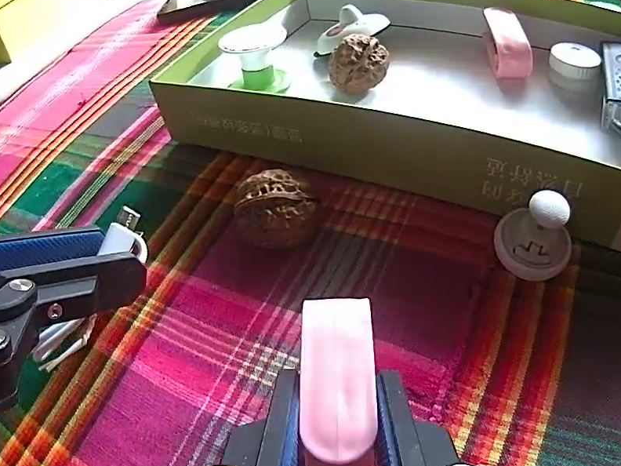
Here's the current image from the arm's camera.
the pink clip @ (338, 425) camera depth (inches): 4.0
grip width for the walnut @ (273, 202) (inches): 1.1
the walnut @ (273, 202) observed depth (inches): 6.3
